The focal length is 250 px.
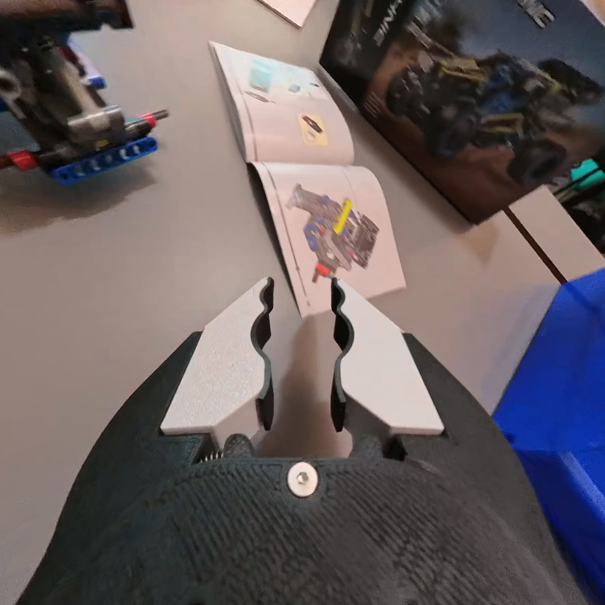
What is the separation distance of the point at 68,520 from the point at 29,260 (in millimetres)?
137

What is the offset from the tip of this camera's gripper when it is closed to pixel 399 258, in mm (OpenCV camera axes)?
(87, -25, 76)

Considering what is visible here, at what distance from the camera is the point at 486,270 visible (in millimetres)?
274

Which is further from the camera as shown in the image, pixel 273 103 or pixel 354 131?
pixel 354 131

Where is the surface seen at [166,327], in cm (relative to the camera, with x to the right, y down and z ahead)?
(-7.5, 1.4, 14.0)

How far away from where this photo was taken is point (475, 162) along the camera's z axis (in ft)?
0.823

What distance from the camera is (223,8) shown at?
25.4cm

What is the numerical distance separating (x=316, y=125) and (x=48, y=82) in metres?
0.178

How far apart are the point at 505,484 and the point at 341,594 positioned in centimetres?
4.0

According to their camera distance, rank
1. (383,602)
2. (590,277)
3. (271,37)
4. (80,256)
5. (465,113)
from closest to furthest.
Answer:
1. (383,602)
2. (80,256)
3. (465,113)
4. (271,37)
5. (590,277)

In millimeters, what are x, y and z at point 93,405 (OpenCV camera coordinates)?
(-97, 48, 118)

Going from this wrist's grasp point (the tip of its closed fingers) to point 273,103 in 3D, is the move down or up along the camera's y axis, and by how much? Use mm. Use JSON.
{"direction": "up", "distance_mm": 154}

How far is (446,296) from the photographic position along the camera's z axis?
236 mm

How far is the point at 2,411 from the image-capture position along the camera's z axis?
106mm

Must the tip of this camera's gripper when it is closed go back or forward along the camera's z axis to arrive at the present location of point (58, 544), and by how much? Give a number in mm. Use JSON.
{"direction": "back", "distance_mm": 108}

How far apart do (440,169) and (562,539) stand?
335mm

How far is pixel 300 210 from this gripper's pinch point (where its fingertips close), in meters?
0.063

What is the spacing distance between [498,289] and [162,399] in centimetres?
32.3

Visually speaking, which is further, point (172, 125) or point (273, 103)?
point (273, 103)

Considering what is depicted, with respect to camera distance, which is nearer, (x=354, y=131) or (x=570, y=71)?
(x=570, y=71)

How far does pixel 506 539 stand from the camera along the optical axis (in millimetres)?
43

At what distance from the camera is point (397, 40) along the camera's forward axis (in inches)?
8.93

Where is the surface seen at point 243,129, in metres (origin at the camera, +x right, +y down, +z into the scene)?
(-0.045, -0.132, 0.194)

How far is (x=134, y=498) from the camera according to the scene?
0.164 ft

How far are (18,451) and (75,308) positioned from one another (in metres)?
0.062

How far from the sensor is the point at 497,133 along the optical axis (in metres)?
0.228

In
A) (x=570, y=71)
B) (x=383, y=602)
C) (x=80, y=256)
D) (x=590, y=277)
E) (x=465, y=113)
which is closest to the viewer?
(x=383, y=602)
